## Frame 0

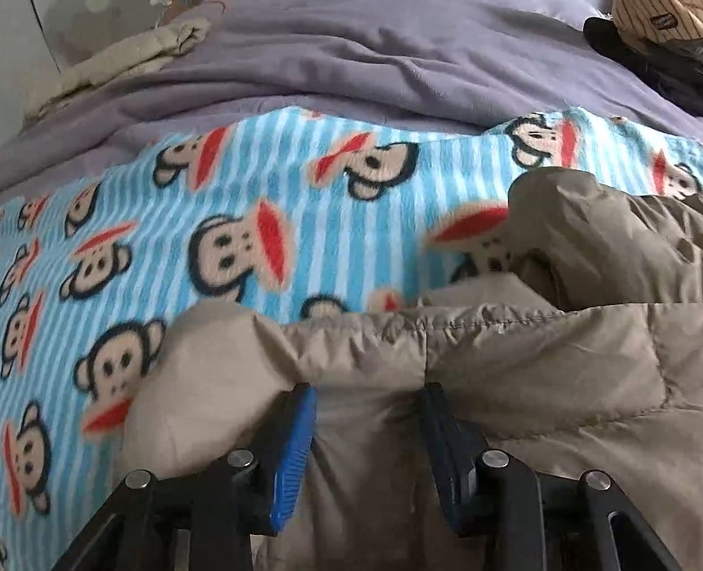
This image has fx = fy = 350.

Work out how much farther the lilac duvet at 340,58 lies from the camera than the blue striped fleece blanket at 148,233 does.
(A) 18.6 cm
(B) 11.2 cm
B
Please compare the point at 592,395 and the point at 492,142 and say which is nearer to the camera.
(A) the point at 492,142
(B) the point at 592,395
B
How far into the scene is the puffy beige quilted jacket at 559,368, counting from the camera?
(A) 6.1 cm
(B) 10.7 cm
B
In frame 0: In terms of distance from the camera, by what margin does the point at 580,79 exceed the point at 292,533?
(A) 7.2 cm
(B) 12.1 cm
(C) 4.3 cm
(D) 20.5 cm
D
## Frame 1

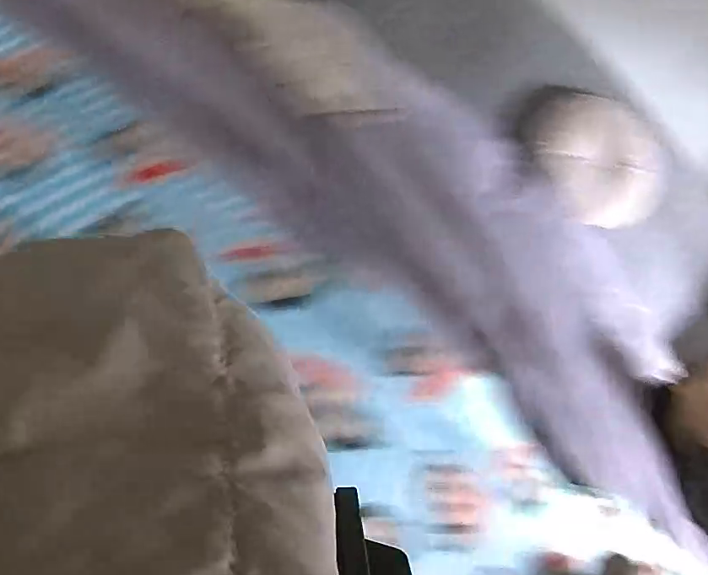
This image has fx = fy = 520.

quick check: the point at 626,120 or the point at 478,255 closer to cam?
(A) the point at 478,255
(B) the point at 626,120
A
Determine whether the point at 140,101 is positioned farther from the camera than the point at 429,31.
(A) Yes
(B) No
B
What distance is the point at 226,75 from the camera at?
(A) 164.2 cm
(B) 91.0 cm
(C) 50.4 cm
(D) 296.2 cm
C
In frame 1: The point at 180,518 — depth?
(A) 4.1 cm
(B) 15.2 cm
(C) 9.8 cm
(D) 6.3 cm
D
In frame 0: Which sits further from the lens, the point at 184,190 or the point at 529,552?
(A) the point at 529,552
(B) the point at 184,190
B
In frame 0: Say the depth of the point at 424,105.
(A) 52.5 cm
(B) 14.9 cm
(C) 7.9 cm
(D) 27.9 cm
D
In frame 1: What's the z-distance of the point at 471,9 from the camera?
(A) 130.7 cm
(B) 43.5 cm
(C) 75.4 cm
A
